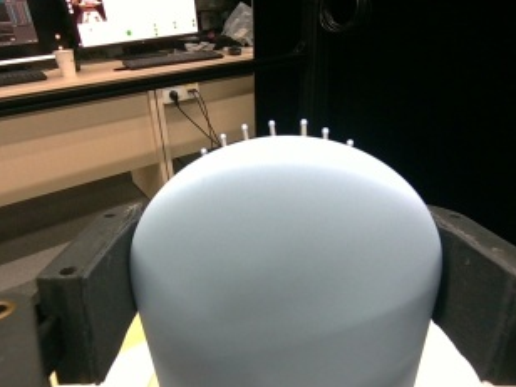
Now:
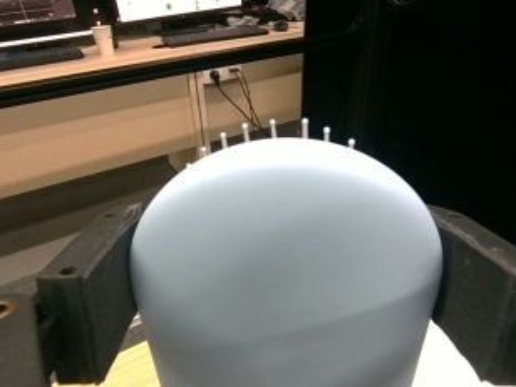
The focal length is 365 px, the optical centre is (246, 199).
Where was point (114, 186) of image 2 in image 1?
[78, 206]
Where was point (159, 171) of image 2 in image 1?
[123, 190]
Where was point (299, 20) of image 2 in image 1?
[251, 46]
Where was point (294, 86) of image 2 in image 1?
[247, 105]
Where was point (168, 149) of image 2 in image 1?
[131, 166]
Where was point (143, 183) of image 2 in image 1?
[107, 202]
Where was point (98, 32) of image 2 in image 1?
[60, 56]
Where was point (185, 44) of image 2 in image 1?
[145, 67]
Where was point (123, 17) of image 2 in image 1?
[84, 42]
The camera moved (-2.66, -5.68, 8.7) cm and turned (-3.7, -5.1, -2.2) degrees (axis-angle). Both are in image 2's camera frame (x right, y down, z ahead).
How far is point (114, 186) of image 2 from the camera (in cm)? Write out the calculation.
Match in image 1: (78, 206)
Lens distortion: small
Without the rotation = (78, 206) rotated by (3.7, 5.1, 2.2) degrees = (116, 177)
Disparity in y = 177 - 186 = -9 px, too small to triangulate
Depth by eye ≈ 204.6 cm
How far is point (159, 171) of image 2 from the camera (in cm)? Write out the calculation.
Match in image 1: (123, 190)
Lens distortion: small
Without the rotation = (123, 190) rotated by (3.7, 5.1, 2.2) degrees = (159, 163)
Disparity in y = 163 - 171 = -8 px, too small to triangulate
Depth by eye ≈ 217.5 cm
